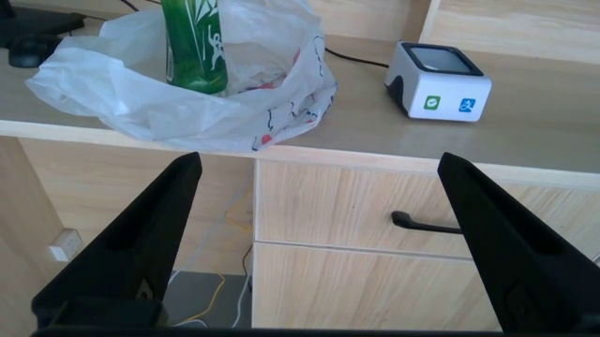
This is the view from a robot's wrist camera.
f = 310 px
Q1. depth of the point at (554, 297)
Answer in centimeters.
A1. around 6.8 centimeters

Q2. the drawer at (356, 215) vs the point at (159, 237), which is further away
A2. the drawer at (356, 215)

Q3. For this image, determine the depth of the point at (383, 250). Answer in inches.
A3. around 16.4 inches

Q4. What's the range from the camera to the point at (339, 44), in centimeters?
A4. around 58.1 centimeters

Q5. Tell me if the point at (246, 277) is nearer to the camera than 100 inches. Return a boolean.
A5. true

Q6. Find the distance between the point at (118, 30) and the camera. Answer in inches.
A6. around 12.1 inches

